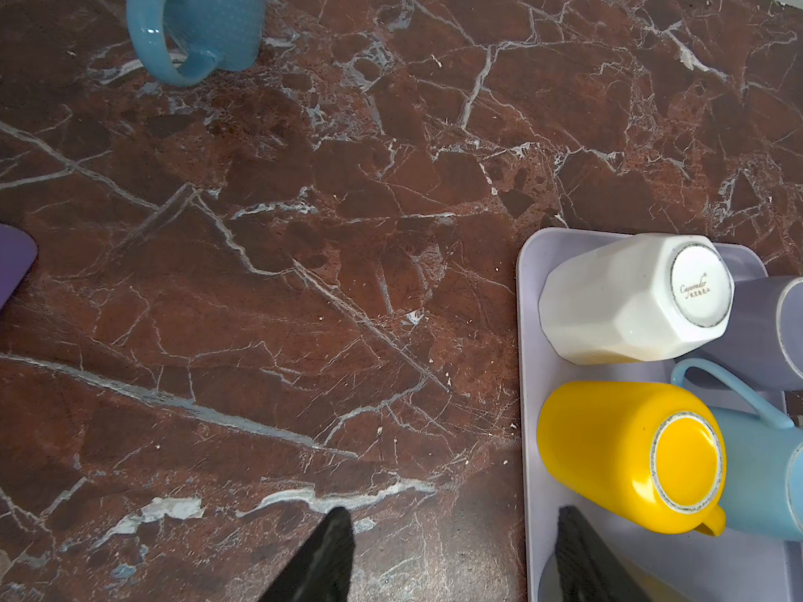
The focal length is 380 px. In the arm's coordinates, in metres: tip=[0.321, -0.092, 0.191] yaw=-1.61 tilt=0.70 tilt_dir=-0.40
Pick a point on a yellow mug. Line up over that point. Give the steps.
Yellow mug: at (629, 441)
Spot straight below the gripper: (376, 438)
Offset right in the picture ≈ 0.128 m
Offset up in the picture ≈ 0.004 m
Picture right, in the arm's axes = (cos(yaw), sin(yaw)) = (cos(-1.61), sin(-1.61)) = (-0.039, -0.999)
Picture up, in the arm's axes = (-sin(yaw), cos(yaw)) = (0.999, -0.039)
Move = offset right * picture right + offset up * picture up = 0.128 * (-0.039, -0.999) + 0.004 * (0.999, -0.039) = (-0.001, -0.128) m
Goal = tip + move = (0.321, -0.092) + (-0.001, -0.128) = (0.320, -0.220) m
Distance to move = sqrt((-0.001)^2 + (-0.128)^2) = 0.128 m
Lined up before moving (within 0.02 m)? 0.128 >= 0.02, so no
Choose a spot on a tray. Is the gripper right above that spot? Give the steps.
Tray: at (738, 573)
Spot straight below the gripper: (376, 438)
Offset right in the picture ≈ 0.315 m
Offset up in the picture ≈ -0.120 m
Picture right, in the arm's axes = (cos(yaw), sin(yaw)) = (cos(-1.61), sin(-1.61)) = (-0.039, -0.999)
Picture up, in the arm's axes = (-sin(yaw), cos(yaw)) = (0.999, -0.039)
Move = offset right * picture right + offset up * picture up = 0.315 * (-0.039, -0.999) + (-0.120) * (0.999, -0.039) = (-0.132, -0.310) m
Goal = tip + move = (0.321, -0.092) + (-0.132, -0.310) = (0.189, -0.402) m
Distance to move = sqrt((-0.132)^2 + (-0.310)^2) = 0.337 m
Lined up (within 0.02 m)? 0.337 >= 0.02, so no
